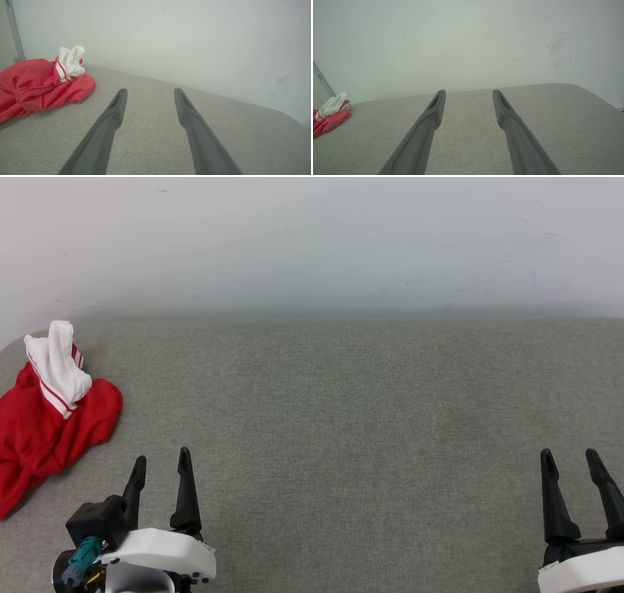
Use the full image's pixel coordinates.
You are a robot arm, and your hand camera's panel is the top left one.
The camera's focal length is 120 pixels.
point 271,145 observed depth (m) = 0.305
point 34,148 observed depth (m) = 0.177
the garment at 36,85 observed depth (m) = 0.209
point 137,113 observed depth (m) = 0.286
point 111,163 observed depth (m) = 0.187
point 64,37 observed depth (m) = 0.579
